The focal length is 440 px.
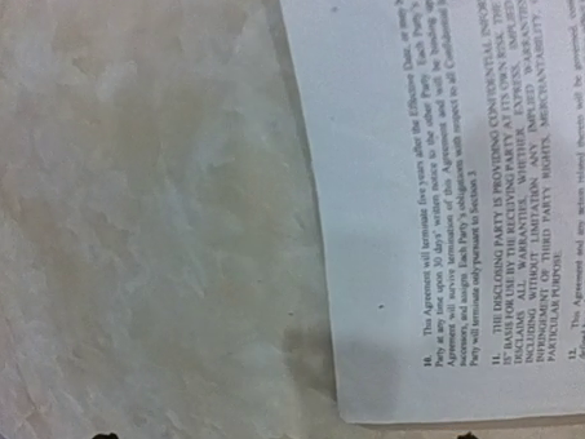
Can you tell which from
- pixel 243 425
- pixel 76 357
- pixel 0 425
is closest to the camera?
pixel 243 425

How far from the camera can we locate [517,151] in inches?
5.04

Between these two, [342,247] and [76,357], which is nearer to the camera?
[342,247]

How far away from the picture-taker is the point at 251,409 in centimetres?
19.1

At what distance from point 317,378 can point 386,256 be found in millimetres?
64

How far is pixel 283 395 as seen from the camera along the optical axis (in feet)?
0.601

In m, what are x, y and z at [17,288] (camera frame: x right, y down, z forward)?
(-0.168, 0.041, 0.231)

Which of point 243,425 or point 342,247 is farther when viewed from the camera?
point 243,425

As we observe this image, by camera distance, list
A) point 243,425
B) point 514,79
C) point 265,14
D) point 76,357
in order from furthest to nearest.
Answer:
point 76,357 → point 243,425 → point 265,14 → point 514,79

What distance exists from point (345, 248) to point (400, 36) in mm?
74

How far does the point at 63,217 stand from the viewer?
20.4cm

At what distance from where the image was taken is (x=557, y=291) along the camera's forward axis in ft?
0.438

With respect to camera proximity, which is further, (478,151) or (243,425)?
(243,425)

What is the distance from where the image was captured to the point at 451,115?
13.0 centimetres

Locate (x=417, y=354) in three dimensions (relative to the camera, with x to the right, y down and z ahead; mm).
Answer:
(47, 50, 154)

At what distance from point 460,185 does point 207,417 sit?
160 mm

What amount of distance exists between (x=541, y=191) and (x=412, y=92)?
0.176 ft

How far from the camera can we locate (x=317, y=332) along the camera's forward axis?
171 millimetres

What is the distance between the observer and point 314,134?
14.3cm

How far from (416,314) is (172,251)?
10.4 centimetres

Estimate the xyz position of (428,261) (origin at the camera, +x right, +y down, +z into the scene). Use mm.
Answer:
(47, 14, 146)

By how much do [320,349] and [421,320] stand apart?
1.74 inches

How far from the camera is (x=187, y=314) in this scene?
19.0 centimetres
